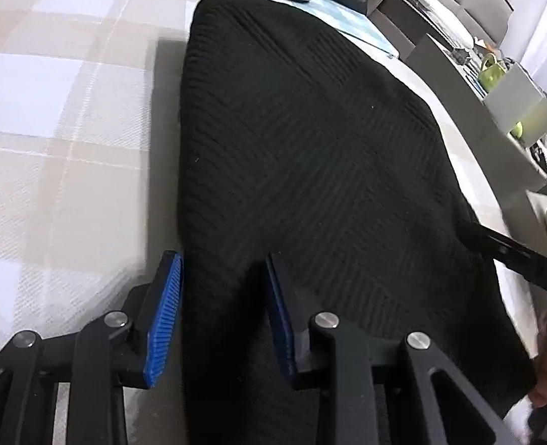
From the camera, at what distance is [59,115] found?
0.554 ft

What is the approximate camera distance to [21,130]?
150 millimetres

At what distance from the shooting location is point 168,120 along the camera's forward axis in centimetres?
21.3

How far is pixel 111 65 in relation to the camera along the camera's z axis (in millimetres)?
211

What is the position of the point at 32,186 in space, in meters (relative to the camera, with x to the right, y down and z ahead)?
(-0.139, -0.017, 0.142)

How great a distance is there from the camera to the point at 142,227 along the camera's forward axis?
0.17 m

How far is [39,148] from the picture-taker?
6.01 inches

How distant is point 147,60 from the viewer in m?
0.23

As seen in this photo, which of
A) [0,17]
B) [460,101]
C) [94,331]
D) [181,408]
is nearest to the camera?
[94,331]

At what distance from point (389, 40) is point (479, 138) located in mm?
1876

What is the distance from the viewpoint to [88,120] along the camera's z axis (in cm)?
17.9

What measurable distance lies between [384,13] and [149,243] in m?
2.67

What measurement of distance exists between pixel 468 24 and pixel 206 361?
3.68m

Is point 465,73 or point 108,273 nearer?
point 108,273

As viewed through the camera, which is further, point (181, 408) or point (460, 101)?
point (460, 101)

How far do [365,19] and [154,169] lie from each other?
4.071 feet

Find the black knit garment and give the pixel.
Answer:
[308, 146]

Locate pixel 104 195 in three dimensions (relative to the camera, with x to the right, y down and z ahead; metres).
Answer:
(-0.099, -0.014, 0.164)
